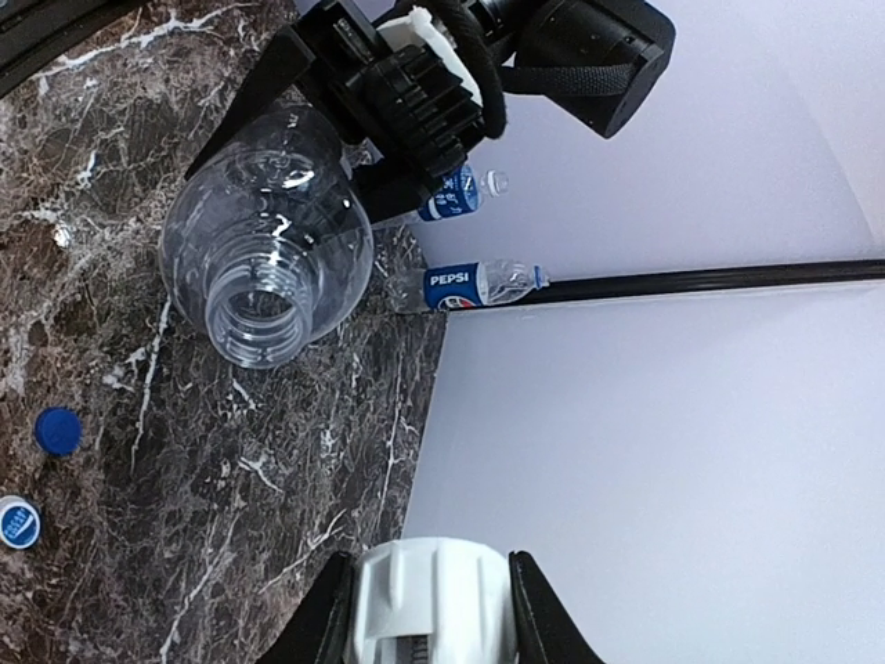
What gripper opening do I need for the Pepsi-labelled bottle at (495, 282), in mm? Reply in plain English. The real width of the Pepsi-labelled bottle at (495, 282) is roughly 58 mm.
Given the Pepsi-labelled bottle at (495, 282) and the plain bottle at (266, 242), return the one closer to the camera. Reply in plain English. Out of the Pepsi-labelled bottle at (495, 282) and the plain bottle at (266, 242), closest to the camera is the plain bottle.
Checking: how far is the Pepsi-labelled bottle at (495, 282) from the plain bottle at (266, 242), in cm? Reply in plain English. The Pepsi-labelled bottle at (495, 282) and the plain bottle at (266, 242) sit about 51.5 cm from each other.
